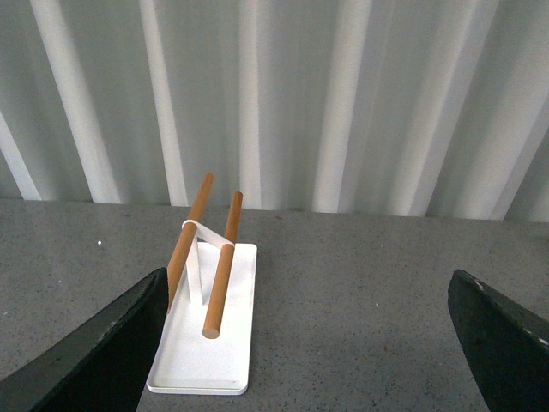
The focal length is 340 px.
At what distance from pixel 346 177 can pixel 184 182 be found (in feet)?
0.981

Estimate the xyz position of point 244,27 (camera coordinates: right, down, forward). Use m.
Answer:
(-0.043, -0.267, 0.497)

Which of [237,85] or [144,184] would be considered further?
[144,184]

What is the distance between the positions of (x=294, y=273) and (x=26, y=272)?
0.398m

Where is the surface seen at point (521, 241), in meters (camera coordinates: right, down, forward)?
(0.458, 0.056, 0.628)

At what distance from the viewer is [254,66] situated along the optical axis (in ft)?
1.706

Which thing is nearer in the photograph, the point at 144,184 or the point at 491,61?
the point at 491,61

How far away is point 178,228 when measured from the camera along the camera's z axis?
1.985 feet

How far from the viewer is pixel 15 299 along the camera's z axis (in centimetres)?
45.8

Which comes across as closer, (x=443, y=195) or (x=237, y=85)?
(x=237, y=85)

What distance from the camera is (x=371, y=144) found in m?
0.628

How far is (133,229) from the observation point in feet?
1.965

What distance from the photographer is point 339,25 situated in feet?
1.656

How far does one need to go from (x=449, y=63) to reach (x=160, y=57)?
0.439 m

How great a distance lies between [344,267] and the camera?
540mm

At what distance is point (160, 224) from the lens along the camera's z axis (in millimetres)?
614

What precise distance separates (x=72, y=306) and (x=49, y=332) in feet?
0.136

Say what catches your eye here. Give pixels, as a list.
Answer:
- rack [206,343]
